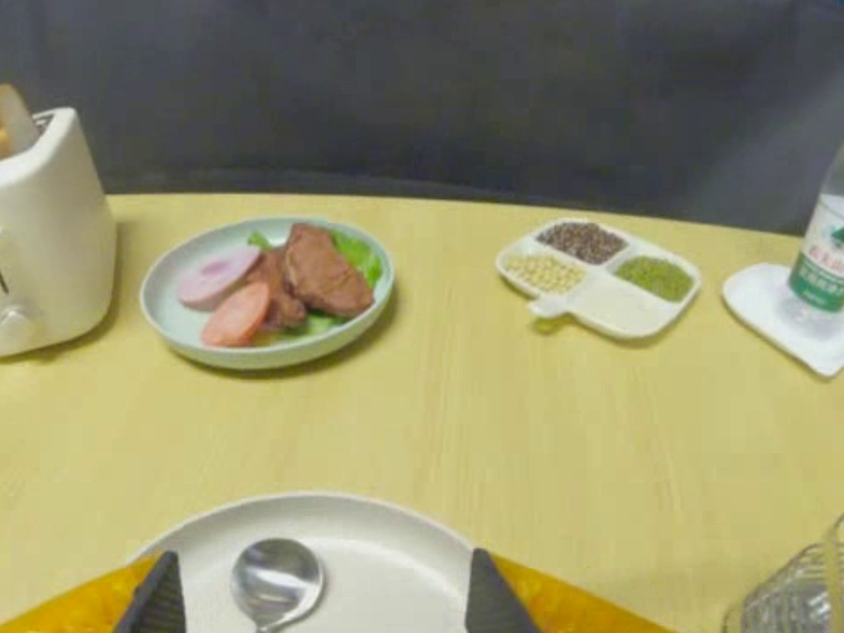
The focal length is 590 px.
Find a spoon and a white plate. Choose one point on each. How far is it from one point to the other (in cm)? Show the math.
Spoon: at (276, 572), depth ≈ 27.7 cm
White plate: at (299, 353), depth ≈ 41.0 cm
Gap across the image ≈ 12.6 cm
Depth gap = 41.0 − 27.7 = 13.3 cm
Total distance = √(gap across the image² + depth gap²) = √(12.6² + 13.3²) = 18.3 cm
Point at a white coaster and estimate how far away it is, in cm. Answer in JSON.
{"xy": [754, 290], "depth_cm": 44.8}
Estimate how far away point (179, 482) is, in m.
0.350
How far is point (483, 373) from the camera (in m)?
0.410
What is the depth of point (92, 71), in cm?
67.7
